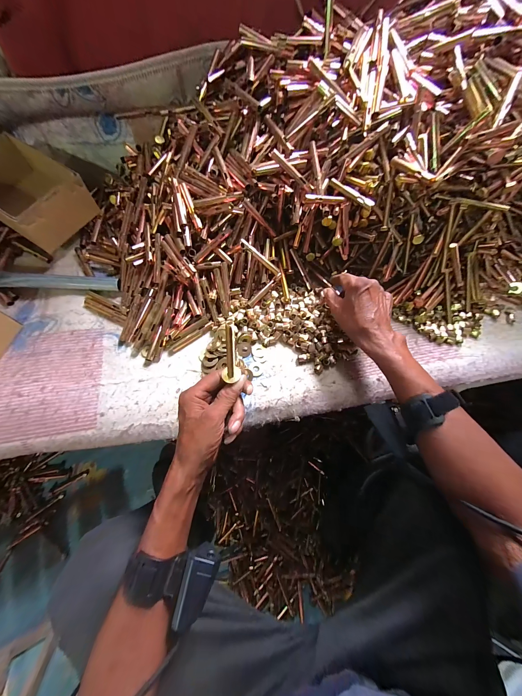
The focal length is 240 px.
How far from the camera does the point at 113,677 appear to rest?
225mm

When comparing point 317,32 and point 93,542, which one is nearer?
point 93,542

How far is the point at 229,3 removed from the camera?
41.2cm

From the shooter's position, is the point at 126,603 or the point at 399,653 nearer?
the point at 126,603

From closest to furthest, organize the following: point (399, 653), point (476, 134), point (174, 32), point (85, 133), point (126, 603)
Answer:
point (126, 603) → point (399, 653) → point (476, 134) → point (174, 32) → point (85, 133)

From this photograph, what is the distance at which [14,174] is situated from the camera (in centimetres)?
46.3

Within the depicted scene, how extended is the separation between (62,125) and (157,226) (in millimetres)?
328

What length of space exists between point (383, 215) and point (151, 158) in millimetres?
439

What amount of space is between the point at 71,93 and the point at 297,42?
386 millimetres

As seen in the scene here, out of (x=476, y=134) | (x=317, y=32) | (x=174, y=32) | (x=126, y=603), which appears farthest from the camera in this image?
(x=174, y=32)

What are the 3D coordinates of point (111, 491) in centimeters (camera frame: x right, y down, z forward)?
(-46.3, 44.5, 75.7)

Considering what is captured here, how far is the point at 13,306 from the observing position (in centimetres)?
43.3

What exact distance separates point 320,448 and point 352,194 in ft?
2.333

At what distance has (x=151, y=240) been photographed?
429 mm

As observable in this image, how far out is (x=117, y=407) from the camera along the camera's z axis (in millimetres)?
372

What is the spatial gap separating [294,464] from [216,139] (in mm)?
766

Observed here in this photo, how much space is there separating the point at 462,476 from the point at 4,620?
108.4cm

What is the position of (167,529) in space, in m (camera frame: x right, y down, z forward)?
(-0.101, 0.197, 0.265)

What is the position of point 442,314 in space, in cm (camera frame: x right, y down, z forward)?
(33.6, -6.3, 45.3)

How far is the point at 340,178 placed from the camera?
407 mm

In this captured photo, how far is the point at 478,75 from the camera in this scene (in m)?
0.356

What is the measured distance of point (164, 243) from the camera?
0.414 m
